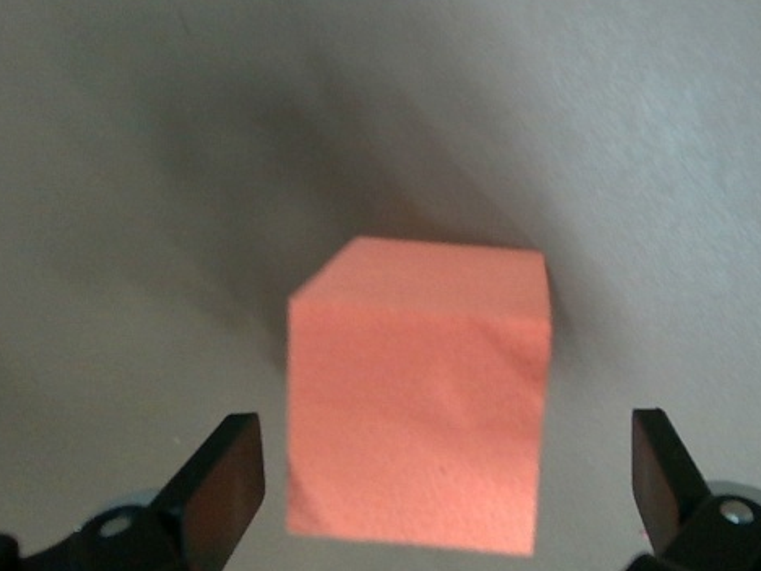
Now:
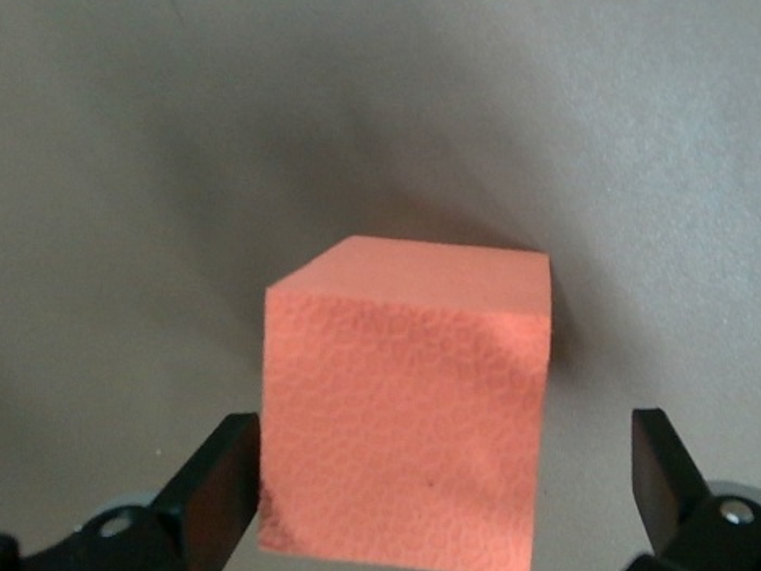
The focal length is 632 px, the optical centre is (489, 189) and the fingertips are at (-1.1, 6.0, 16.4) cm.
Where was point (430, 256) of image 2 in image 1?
[431, 256]
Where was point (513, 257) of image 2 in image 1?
[511, 258]
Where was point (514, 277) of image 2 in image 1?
[514, 280]
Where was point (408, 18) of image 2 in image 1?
[408, 30]
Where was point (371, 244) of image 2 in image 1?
[378, 247]
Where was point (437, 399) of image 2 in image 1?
[449, 397]
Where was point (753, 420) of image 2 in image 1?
[731, 401]
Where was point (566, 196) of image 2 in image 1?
[559, 198]
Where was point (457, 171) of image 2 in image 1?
[455, 174]
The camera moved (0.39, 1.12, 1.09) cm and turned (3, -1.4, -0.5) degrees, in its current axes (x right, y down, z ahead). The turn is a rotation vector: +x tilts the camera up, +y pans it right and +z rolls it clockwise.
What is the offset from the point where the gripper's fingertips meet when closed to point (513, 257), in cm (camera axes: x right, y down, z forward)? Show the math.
Same point in image 1: (511, 258)
Lens distortion: small
With the camera's turn undone = (511, 258) rotated by (-3, 1.4, 0.5) degrees = (526, 292)
Shift in y = 292 - 257 = 35 px
Pixels from centre = 292 - 189 = 103 px
Depth = (focal length × move down - pixels from centre × move ahead) / shift = (632 × 1.12 - 103 × 1.09) / 35 = (707.84 - 112.27) / 35 = 595.57 / 35 = 17.0 cm
Right of the camera = (x - centre x) × depth / focal length = (513 - 489) × 17.0 / 632 = 0.6 cm
Down from the camera = (y - centre y) × depth / focal length = (257 - 189) × 17.0 / 632 = 1.8 cm
Offset = (right, down, depth) - fingertips = (0.6, 1.8, 17.0) - (-1.1, 6.0, 16.4) = (1.7, -4.2, 0.6) cm
Between the fingers? no
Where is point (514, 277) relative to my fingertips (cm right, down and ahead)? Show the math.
Same point in image 1: (514, 280)
Lens distortion: small
With the camera's turn undone = (514, 280) rotated by (-3, 1.4, 0.5) degrees = (529, 314)
Shift in y = 314 - 277 = 37 px
Pixels from centre = 314 - 189 = 125 px
Depth = (focal length × move down - pixels from centre × move ahead) / shift = (632 × 1.12 - 125 × 1.09) / 37 = (707.84 - 136.25) / 37 = 571.59 / 37 = 15.4 cm
Right of the camera = (x - centre x) × depth / focal length = (514 - 489) × 15.4 / 632 = 0.6 cm
Down from the camera = (y - centre y) × depth / focal length = (277 - 189) × 15.4 / 632 = 2.1 cm
Offset = (right, down, depth) - fingertips = (0.6, 2.1, 15.4) - (-1.1, 6.0, 16.4) = (1.7, -3.9, -1.0) cm
Between the fingers? no
